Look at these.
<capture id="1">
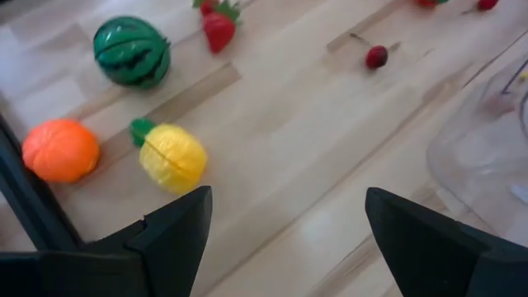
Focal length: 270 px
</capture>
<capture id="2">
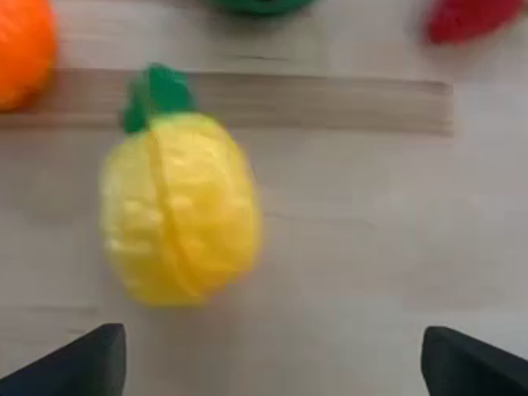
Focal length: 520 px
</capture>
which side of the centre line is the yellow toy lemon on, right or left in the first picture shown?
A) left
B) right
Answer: A
